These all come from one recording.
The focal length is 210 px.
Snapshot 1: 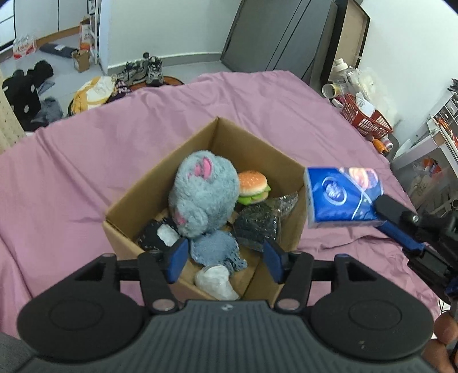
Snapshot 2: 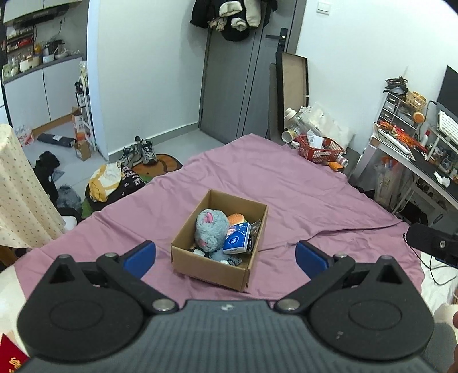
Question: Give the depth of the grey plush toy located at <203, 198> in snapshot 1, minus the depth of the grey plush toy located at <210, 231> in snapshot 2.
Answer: -226 mm

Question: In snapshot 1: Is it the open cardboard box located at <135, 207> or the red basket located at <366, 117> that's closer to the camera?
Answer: The open cardboard box

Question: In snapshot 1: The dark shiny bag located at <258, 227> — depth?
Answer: 240 mm

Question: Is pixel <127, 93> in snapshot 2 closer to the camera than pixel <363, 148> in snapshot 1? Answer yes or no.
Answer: No

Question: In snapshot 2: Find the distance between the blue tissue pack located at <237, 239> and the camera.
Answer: 433 mm

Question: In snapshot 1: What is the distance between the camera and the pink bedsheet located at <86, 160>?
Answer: 266 mm

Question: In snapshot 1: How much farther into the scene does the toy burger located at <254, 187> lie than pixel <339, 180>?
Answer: 110 mm

